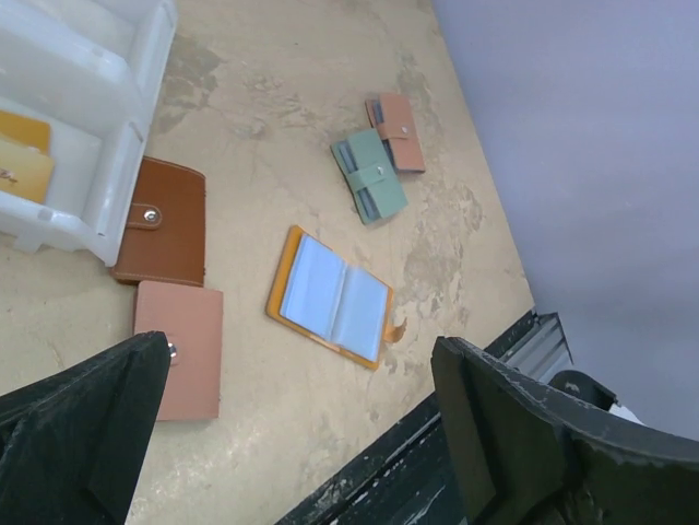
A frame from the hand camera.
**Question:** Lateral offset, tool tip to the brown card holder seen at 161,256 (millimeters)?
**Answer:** left: 123

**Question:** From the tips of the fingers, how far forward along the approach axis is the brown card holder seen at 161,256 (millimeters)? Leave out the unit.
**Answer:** 178

